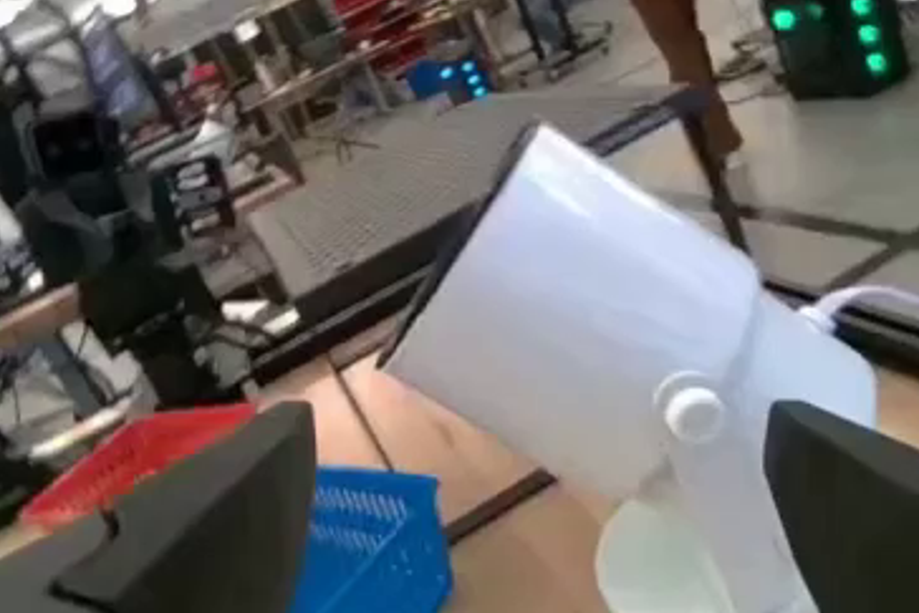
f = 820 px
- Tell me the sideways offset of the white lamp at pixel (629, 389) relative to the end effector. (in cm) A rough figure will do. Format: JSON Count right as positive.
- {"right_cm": 4}
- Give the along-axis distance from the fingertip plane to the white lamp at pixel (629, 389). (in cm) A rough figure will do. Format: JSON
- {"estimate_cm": 13}
